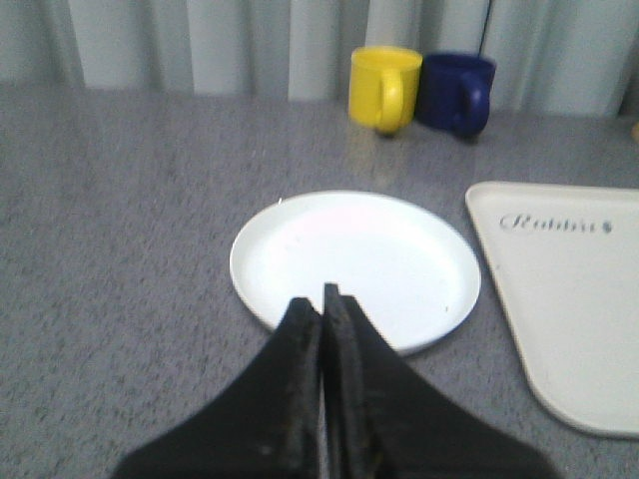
Camera distance of the surface at <188, 48>?
(A) 67 millimetres
(B) 147 millimetres
(C) 705 millimetres
(D) 322 millimetres
Answer: C
Camera distance of the round white plate @ <355, 263>?
(A) 185 millimetres
(B) 395 millimetres
Answer: B
Camera distance of the surface at <258, 432>?
(A) 31 millimetres
(B) 64 millimetres
Answer: B
Camera distance of the surface at <423, 442>?
(A) 61 millimetres
(B) 251 millimetres
(C) 98 millimetres
(D) 157 millimetres
Answer: A
Camera distance of the surface at <419, 121>?
(A) 137 millimetres
(B) 639 millimetres
(C) 1379 millimetres
(D) 296 millimetres
Answer: B
Camera distance of the surface at <619, 111>?
(A) 679 millimetres
(B) 217 millimetres
(C) 1200 millimetres
(D) 384 millimetres
Answer: A
Which is closer to where the photo was taken from, the surface at <50, 399> or the surface at <554, 241>?
(A) the surface at <50, 399>
(B) the surface at <554, 241>
Answer: A
Distance from the round white plate @ <355, 263> to the surface at <423, 442>?
(A) 334 millimetres
(B) 236 millimetres
Answer: A
